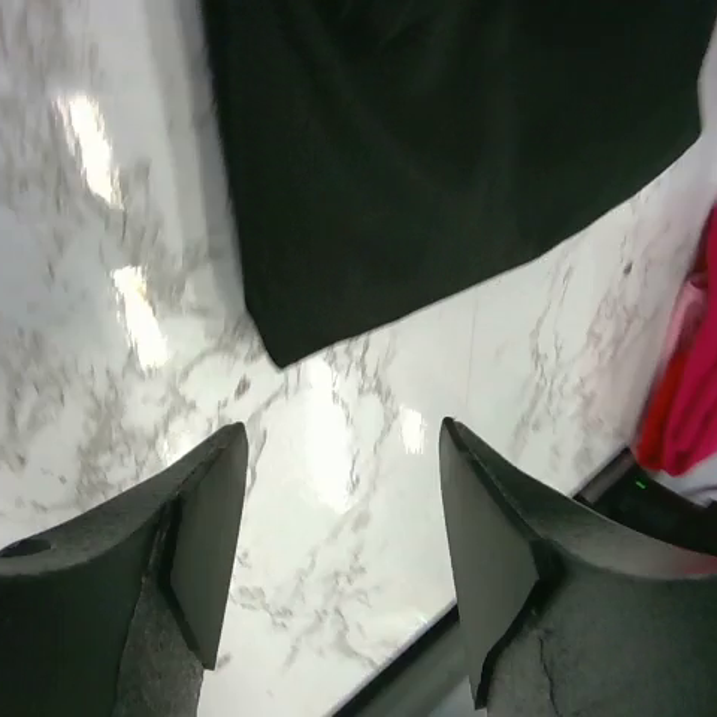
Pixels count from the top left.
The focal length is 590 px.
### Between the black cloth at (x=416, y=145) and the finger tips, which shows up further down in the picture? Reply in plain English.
In the picture, the finger tips appear further down.

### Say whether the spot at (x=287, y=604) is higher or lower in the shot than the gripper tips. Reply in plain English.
In the shot, the spot at (x=287, y=604) appears lower than the gripper tips.

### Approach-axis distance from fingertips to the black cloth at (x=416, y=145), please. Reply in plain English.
In the pointing direction, the distance still to close between the jaws and the black cloth at (x=416, y=145) is 0.090 m.

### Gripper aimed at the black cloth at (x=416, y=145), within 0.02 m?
no

